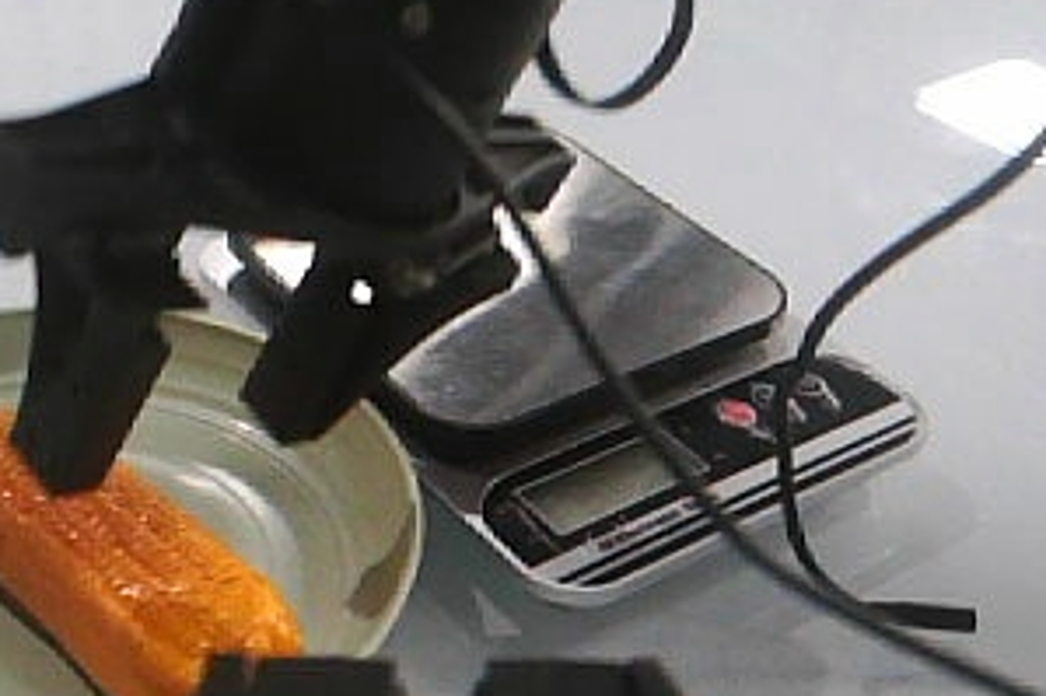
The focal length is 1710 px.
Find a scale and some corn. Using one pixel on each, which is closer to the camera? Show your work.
Scale: at (512, 428), depth ~ 47.3 cm
Corn: at (113, 568), depth ~ 40.6 cm
Depths: 40.6 < 47.3
Answer: corn
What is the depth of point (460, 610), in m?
0.46
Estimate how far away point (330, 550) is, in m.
0.46
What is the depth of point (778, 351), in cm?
52.7
